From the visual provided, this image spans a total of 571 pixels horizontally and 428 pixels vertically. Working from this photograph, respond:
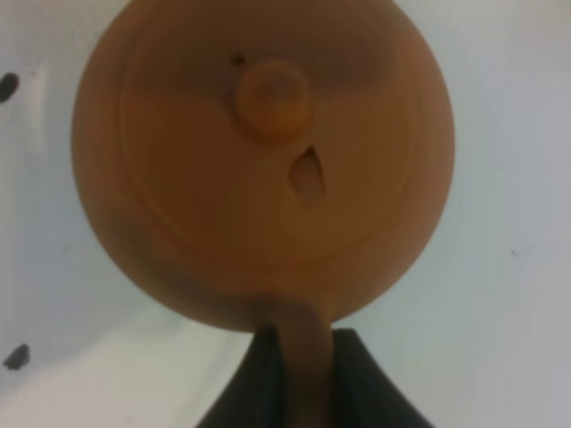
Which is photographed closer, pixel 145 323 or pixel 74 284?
pixel 74 284

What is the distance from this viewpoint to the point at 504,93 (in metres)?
0.280

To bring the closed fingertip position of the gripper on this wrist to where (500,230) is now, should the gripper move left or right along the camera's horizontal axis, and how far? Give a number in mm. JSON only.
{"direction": "right", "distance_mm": 115}

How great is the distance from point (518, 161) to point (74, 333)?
232 millimetres

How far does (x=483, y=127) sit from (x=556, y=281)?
0.327ft

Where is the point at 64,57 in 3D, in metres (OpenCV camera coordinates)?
(-0.069, -0.049, 0.171)

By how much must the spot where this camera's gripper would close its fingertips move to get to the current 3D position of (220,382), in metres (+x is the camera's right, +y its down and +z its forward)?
(-0.038, 0.060, 0.175)

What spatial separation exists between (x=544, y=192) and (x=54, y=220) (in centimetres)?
24.3

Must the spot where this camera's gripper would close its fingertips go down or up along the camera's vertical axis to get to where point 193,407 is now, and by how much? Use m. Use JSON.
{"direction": "down", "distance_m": 0.069}

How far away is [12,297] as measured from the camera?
0.588 ft

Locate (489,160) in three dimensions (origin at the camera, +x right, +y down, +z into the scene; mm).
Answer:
(107, -29, 290)

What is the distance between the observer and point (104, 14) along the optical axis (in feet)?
0.585

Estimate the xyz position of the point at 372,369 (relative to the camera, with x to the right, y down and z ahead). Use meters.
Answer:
(0.015, 0.027, 0.097)

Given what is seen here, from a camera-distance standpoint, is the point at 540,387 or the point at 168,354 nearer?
the point at 168,354

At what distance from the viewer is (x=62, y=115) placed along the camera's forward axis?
0.576 ft

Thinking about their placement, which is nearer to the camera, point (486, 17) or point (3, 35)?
point (3, 35)

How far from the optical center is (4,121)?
16.1 centimetres

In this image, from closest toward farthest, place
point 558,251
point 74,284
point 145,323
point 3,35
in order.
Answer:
point 3,35
point 74,284
point 145,323
point 558,251

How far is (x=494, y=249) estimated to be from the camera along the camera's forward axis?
0.998ft

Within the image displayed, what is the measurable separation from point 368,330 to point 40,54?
0.222 m

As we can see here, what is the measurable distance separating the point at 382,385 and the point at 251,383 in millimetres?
22

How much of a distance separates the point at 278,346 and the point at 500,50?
0.746 ft

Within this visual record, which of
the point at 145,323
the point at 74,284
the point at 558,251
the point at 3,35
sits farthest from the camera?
the point at 558,251

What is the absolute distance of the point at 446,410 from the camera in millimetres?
342

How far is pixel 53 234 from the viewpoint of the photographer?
0.185 meters

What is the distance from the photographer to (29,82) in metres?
0.164

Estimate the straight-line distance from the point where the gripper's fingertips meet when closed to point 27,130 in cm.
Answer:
11.0
